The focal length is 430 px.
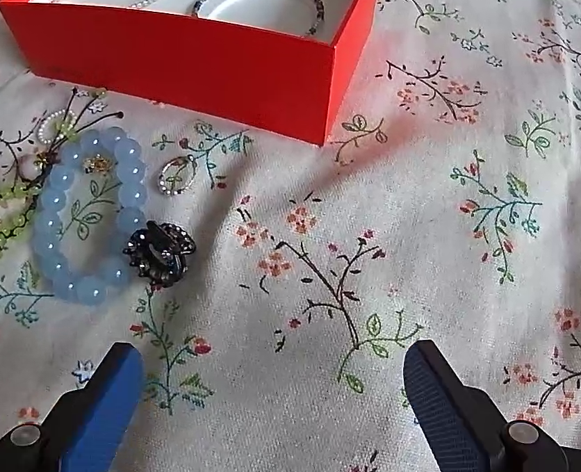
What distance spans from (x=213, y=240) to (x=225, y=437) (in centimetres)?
7.3

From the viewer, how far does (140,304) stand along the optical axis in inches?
6.01

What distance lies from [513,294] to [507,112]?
0.311 ft

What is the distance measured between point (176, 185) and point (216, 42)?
61 millimetres

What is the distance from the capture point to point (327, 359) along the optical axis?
0.459ft

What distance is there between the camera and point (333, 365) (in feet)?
0.456

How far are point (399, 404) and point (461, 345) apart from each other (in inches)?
1.29

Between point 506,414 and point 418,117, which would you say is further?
point 418,117

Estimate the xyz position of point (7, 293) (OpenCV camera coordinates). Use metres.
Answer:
(-0.119, 0.024, 0.152)

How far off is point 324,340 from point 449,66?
0.529 feet

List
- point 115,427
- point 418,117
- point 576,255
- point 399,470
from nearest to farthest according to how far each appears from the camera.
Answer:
point 115,427
point 399,470
point 576,255
point 418,117

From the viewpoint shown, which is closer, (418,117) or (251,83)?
(251,83)

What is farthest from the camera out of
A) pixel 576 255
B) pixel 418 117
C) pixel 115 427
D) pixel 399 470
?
pixel 418 117

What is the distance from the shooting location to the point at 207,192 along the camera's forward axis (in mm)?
171

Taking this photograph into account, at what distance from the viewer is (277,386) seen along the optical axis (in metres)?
0.136

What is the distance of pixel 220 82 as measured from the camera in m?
0.168

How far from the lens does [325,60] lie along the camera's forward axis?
0.464ft

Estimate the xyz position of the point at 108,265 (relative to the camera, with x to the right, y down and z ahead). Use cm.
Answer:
(-7.2, 1.2, 15.9)

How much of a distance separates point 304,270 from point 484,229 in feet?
0.249

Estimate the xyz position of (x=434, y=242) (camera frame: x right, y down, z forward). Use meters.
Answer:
(0.056, 0.003, 0.161)

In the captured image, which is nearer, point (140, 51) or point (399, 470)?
point (399, 470)

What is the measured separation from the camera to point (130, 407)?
0.098 meters

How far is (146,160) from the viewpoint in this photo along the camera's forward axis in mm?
178
